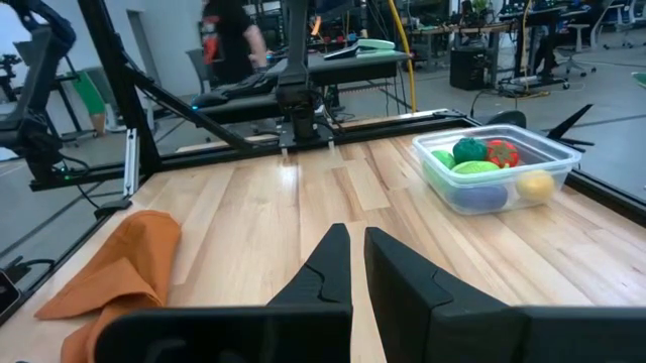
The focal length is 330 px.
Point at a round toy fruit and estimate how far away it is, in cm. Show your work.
Position in the image: (501, 149)
Opposite edges: (488, 153), (518, 153)
Size in the image = 518 - 488 = 30 px
Physical size ≈ 4.4 cm
Distance = focal length * physical size / size in the image = 330 * 4.4 / 30 = 48.4 cm
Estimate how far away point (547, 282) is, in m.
0.32
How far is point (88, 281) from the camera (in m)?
0.39
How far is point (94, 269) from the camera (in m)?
0.41
